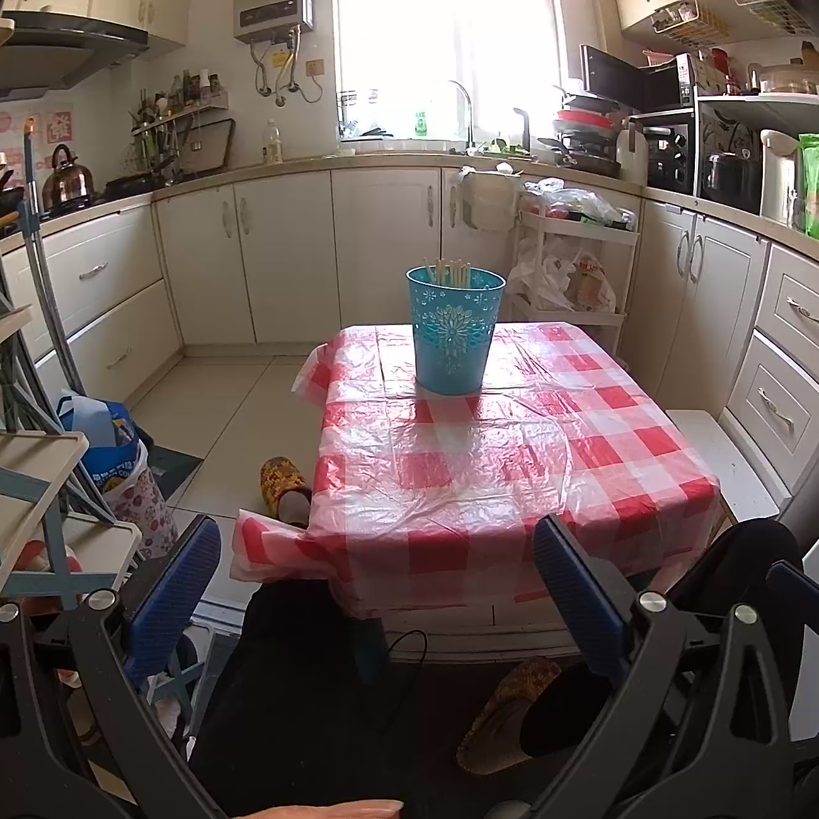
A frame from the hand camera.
which one closer to camera, the table seen at (503, 477) or the yellow patterned slipper seen at (284, 487)? -> the table
open gripper how much for the teal bucket seen at (456, 331)? -> 11.3 centimeters
How far does the bag seen at (125, 467) lie from the point of view of this shot? -> 64.6 centimeters
If I'm looking through this camera, how far away is the teal bucket seen at (456, 331)? -> 48.3 centimeters
